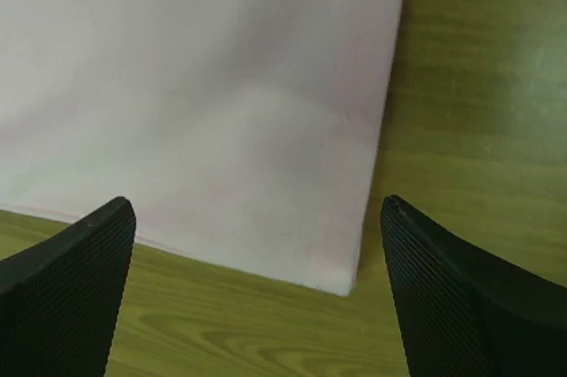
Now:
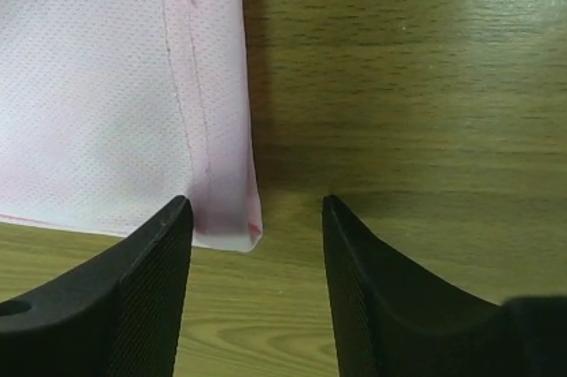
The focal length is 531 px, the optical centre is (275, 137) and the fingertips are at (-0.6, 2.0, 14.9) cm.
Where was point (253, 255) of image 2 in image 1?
[347, 298]
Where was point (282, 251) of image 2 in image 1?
[370, 297]
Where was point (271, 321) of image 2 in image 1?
[348, 355]
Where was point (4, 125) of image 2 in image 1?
[179, 182]
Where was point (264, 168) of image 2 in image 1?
[370, 232]
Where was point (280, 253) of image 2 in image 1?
[368, 299]
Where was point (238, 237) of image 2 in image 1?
[339, 283]
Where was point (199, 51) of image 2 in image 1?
[343, 147]
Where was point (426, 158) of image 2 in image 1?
[493, 239]
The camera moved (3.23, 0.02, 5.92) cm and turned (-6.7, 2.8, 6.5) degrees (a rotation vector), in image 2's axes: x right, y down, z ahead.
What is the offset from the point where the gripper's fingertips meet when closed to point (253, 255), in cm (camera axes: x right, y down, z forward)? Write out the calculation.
Same point in image 1: (347, 298)
Lens distortion: small
Corrected for the turn = (347, 298) rotated by (6.7, -2.8, -6.5) degrees = (333, 224)
Shift in x = 333 − 253 = 80 px
Pixels from centre = 333 − 275 = 58 px
Depth = (focal length × move right − pixels from centre × move ahead) / shift = (531 × 3.23 − 58 × 5.92) / 80 = (1715.13 − 343.36) / 80 = 1371.77 / 80 = 17.1 cm
Right of the camera = (x − centre x) × depth / focal length = (253 − 275) × 17.1 / 531 = -0.7 cm
Down from the camera = (y − centre y) × depth / focal length = (255 − 137) × 17.1 / 531 = 3.8 cm
From the fingertips = (right, down, depth) − fingertips = (-0.7, 3.8, 17.1) − (-0.6, 2.0, 14.9) = (-0.1, 1.8, 2.2) cm
Between the fingers? no
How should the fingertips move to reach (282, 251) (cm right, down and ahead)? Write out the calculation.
Same point in image 1: (370, 297)
Lens distortion: small
Corrected for the turn = (370, 297) rotated by (6.7, -2.8, -6.5) degrees = (355, 221)
Shift in x = 355 − 282 = 73 px
Pixels from centre = 355 − 275 = 80 px
Depth = (focal length × move right − pixels from centre × move ahead) / shift = (531 × 3.23 − 80 × 5.92) / 73 = (1715.13 − 473.6) / 73 = 1241.53 / 73 = 17.0 cm
Right of the camera = (x − centre x) × depth / focal length = (282 − 275) × 17.0 / 531 = 0.2 cm
Down from the camera = (y − centre y) × depth / focal length = (251 − 137) × 17.0 / 531 = 3.6 cm
From the fingertips = (right, down, depth) − fingertips = (0.2, 3.6, 17.0) − (-0.6, 2.0, 14.9) = (0.8, 1.6, 2.1) cm
Between the fingers? no
